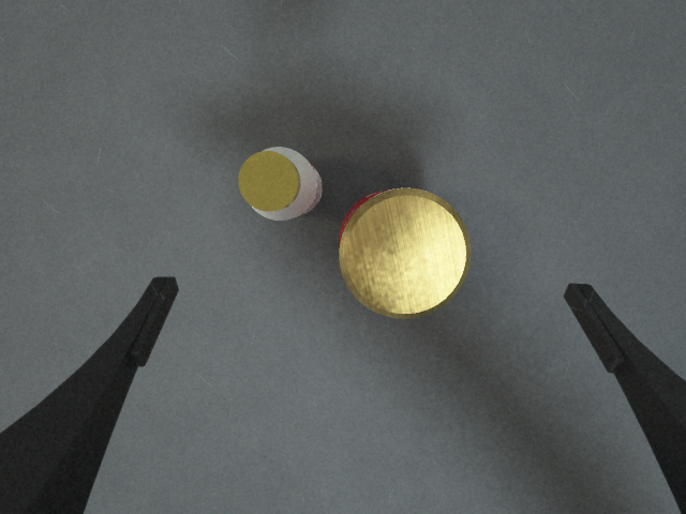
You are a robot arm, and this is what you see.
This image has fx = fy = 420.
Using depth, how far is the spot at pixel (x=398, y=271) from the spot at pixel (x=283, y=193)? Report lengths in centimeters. 7.6
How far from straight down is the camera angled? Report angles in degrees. 8
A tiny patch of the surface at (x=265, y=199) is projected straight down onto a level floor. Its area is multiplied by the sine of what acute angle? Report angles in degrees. 90
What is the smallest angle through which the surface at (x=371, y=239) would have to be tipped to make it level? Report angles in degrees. 0
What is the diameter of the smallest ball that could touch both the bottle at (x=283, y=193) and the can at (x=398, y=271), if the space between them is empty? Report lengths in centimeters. 2.4
